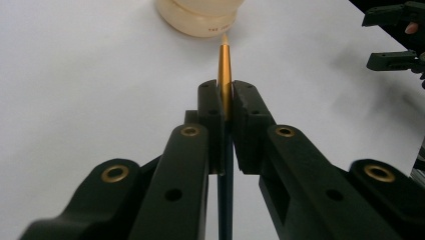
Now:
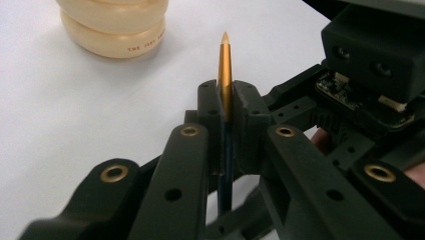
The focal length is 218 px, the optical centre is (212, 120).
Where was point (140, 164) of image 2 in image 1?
hidden
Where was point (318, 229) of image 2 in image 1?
on the gripper
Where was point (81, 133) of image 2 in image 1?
[167, 95]
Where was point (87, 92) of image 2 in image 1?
[171, 62]
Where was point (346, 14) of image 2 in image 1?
moved
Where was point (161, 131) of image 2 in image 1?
hidden
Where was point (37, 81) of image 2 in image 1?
[133, 47]
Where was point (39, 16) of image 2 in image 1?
out of view
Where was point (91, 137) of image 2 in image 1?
[175, 99]
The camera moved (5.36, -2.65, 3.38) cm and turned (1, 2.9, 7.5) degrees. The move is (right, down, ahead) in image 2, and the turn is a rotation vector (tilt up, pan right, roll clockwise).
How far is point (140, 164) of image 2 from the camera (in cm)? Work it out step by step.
Same point in image 1: hidden, so can't triangulate
Depth by eye ≈ 18.8 cm
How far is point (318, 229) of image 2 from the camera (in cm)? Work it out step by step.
Same point in image 1: it moves with the camera, so can't triangulate
Depth by eye ≈ 4.8 cm
